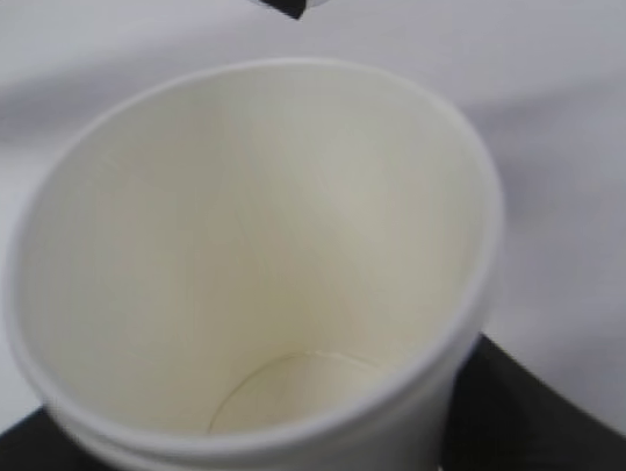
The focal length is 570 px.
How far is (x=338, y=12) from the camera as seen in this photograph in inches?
16.64

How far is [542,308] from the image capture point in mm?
223

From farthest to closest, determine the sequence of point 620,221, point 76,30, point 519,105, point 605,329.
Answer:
point 76,30, point 519,105, point 620,221, point 605,329

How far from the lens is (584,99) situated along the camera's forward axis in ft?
0.99

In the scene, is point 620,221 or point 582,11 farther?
point 582,11

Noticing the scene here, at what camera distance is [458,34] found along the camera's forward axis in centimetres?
36.8

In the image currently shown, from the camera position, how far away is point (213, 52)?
419 millimetres

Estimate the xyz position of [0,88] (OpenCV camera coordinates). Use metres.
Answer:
(-0.248, -0.116, 0.452)

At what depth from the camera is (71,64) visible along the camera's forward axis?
1.494ft

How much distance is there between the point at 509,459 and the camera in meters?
0.08

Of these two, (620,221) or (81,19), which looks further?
(81,19)

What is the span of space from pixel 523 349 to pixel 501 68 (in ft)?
0.62

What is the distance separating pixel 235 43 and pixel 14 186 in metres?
0.18

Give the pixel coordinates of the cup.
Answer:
[258, 271]

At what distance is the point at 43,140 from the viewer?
38.3 cm

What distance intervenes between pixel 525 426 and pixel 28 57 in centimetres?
51.7

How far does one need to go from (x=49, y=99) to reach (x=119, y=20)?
118 millimetres

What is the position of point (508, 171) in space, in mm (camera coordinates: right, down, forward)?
(94, -31, 276)
